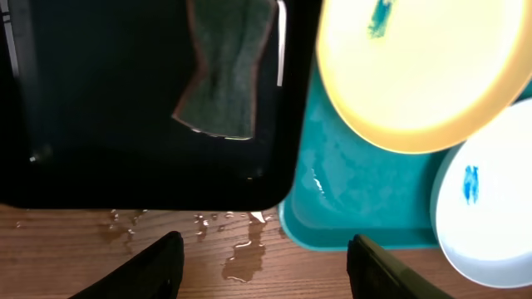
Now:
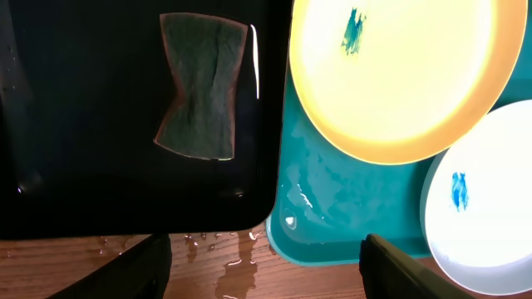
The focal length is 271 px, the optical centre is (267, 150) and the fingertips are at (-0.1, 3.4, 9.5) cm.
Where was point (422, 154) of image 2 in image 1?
[439, 145]
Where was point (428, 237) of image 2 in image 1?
[437, 229]
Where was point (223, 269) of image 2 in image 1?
[231, 250]
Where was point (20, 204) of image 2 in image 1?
[31, 173]
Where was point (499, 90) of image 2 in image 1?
[520, 85]
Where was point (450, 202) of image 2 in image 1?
[461, 194]
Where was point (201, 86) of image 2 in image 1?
[226, 61]
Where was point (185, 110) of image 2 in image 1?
[208, 85]
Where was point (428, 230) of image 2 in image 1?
[438, 222]
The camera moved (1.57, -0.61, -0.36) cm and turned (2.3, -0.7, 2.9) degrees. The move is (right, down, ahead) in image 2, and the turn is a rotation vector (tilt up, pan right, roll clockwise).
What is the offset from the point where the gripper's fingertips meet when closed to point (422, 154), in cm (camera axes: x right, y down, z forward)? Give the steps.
Same point in image 1: (439, 145)
Lens distortion: small
With the camera's turn undone = (439, 145) rotated by (-2.3, 0.7, -2.9) degrees = (443, 147)
Disparity in x = 443 - 422 = 21 px
Pixels from centre = 443 - 267 = 176 px
Depth = (focal length * move right - pixels from centre * move ahead) / disparity = (271 * 1.57 - 176 * (-0.36)) / 21 = (425.47 - (-63.36)) / 21 = 488.83 / 21 = 23.3 cm
Right of the camera = (x - centre x) * depth / focal length = (422 - 267) * 23.3 / 271 = 13.3 cm
Down from the camera = (y - centre y) * depth / focal length = (154 - 150) * 23.3 / 271 = 0.3 cm
Offset = (right, down, depth) - fingertips = (13.3, 0.3, 23.3) - (-0.1, 3.4, 9.5) = (13.4, -3.1, 13.8) cm
Between the fingers? no
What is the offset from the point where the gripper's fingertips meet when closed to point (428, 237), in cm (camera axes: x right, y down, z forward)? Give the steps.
Same point in image 1: (437, 229)
Lens distortion: small
With the camera's turn undone = (437, 229) rotated by (-2.3, 0.7, -2.9) degrees = (448, 233)
Disparity in x = 448 - 428 = 20 px
Pixels from centre = 448 - 267 = 181 px
Depth = (focal length * move right - pixels from centre * move ahead) / disparity = (271 * 1.57 - 181 * (-0.36)) / 20 = (425.47 - (-65.16)) / 20 = 490.63 / 20 = 24.5 cm
Right of the camera ~ 14.7 cm
Down from the camera ~ 8.0 cm
Offset = (right, down, depth) - fingertips = (14.7, 8.0, 24.5) - (-0.1, 3.4, 9.5) = (14.8, 4.6, 15.0) cm
Between the fingers? no
